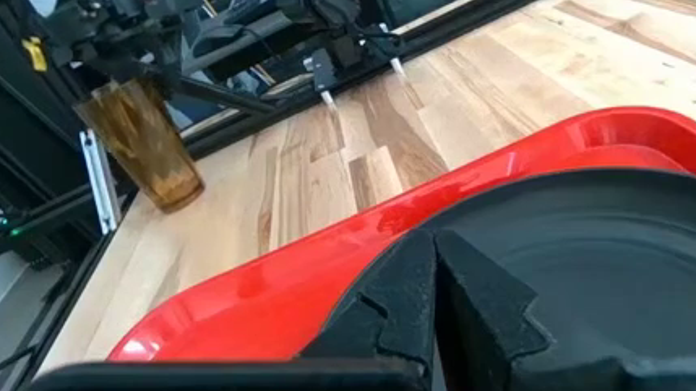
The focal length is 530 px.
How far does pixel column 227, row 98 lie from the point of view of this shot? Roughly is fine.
0.75 metres

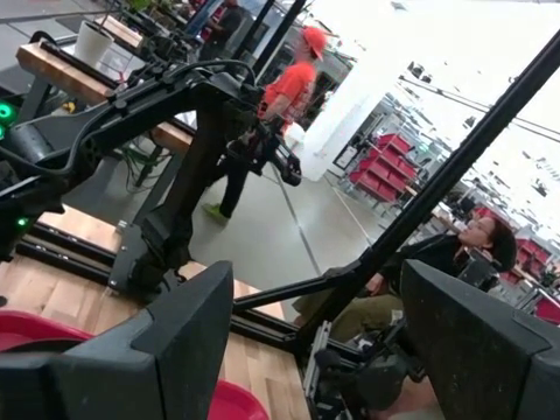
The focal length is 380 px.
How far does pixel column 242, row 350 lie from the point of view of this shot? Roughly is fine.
0.74 metres

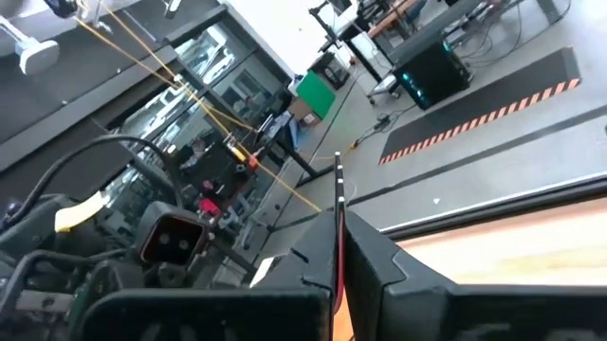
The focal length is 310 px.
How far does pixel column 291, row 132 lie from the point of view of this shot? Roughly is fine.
5.28 metres

